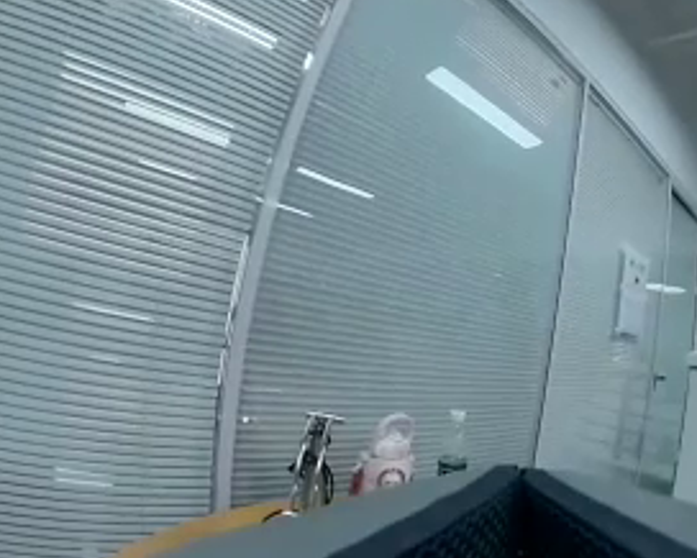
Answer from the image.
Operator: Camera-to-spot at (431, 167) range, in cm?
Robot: 104.6
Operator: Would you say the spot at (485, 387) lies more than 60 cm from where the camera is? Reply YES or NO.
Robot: YES
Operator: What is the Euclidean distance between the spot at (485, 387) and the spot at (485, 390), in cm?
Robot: 0.9
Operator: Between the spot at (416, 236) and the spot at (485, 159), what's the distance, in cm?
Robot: 36.1
